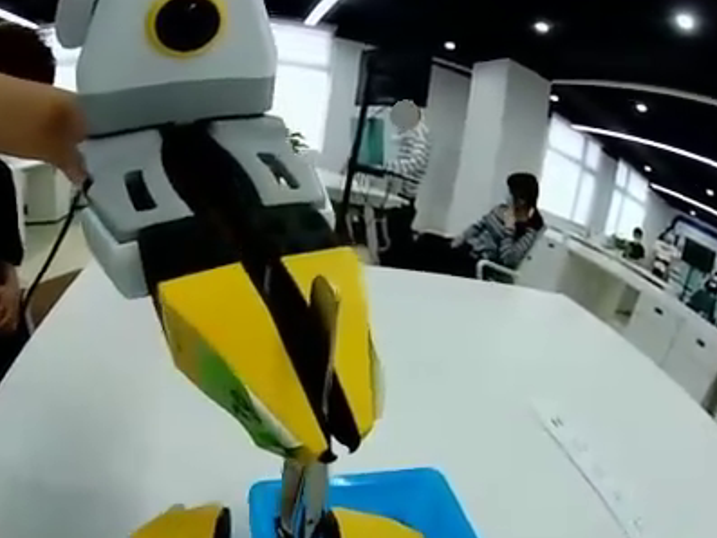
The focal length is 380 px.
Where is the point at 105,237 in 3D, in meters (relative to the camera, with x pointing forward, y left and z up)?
(0.086, 0.066, 0.011)

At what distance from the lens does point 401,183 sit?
2.29m

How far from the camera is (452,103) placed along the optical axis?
4553 millimetres

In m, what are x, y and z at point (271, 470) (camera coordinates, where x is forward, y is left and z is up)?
(0.242, 0.059, -0.144)

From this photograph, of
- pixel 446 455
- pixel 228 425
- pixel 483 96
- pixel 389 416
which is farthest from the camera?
pixel 483 96

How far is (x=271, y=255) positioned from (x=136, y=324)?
0.37m

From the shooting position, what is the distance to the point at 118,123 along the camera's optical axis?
0.11 meters

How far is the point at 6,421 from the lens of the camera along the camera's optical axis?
0.618 ft

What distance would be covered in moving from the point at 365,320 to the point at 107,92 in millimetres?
113

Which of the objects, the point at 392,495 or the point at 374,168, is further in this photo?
the point at 374,168

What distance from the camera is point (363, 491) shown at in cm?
19.7

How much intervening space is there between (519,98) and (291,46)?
2643mm

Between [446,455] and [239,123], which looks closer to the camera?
[239,123]

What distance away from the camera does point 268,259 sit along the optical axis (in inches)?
3.82

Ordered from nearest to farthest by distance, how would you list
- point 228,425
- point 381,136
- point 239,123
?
point 239,123 → point 228,425 → point 381,136

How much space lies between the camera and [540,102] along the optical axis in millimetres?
3956

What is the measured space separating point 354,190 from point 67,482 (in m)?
2.16

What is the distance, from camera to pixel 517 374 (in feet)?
1.57

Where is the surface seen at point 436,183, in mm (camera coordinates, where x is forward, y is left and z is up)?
(4704, -999, 1094)

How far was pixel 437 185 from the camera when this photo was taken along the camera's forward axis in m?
4.71

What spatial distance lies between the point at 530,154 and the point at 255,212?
186.57 inches

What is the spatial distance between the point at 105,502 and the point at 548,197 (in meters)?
5.67

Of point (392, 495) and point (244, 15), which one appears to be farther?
point (392, 495)
